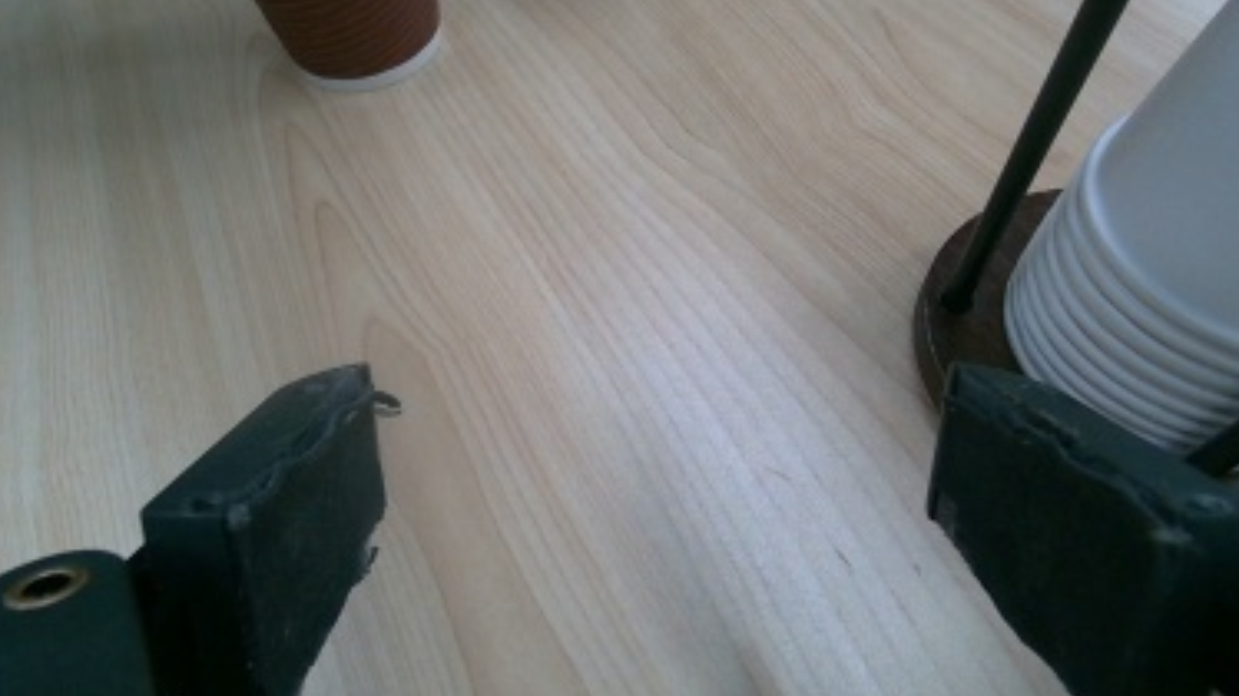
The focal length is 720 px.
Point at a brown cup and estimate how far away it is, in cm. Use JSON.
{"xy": [352, 14], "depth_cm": 26.4}
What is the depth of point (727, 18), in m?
0.289
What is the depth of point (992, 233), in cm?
16.9
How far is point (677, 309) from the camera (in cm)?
21.7
